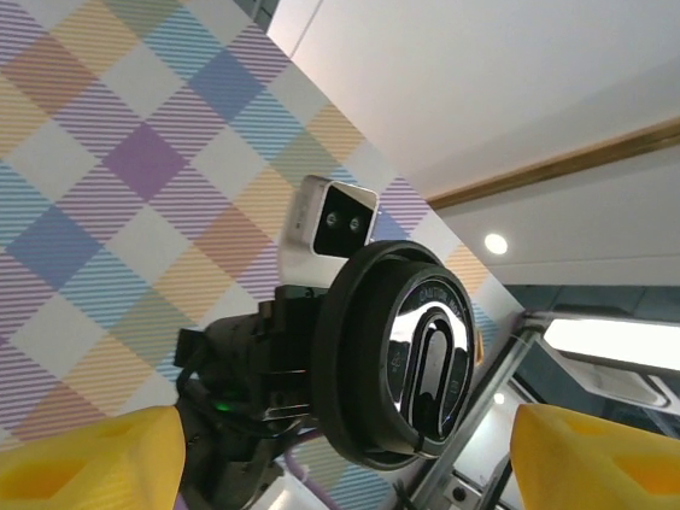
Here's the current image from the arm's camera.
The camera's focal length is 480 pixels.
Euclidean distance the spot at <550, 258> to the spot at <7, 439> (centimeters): 279.4
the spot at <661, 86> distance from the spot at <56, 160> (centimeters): 175.3
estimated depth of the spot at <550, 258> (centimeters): 283.2
